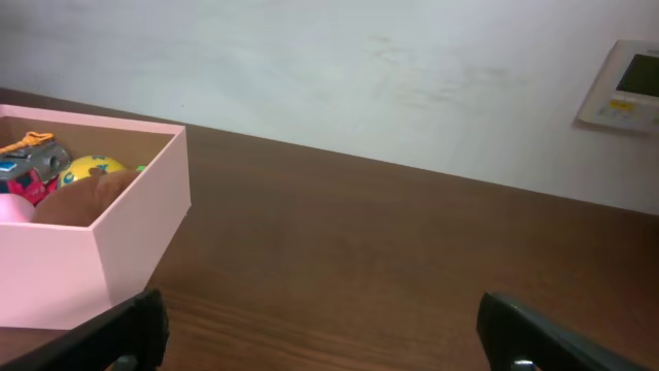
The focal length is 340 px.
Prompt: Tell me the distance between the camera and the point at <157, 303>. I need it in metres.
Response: 0.090 meters.

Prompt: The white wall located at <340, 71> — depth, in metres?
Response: 0.566 meters.

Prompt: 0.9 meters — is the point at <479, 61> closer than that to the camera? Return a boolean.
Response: True

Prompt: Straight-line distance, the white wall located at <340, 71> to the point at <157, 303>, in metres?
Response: 0.531 meters.

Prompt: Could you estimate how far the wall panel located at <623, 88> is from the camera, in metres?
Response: 0.508 meters.

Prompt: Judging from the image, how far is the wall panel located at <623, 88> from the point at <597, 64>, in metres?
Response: 0.055 meters.

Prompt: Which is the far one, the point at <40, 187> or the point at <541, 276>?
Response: The point at <541, 276>.

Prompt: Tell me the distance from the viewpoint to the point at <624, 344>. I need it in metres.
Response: 0.324 meters.

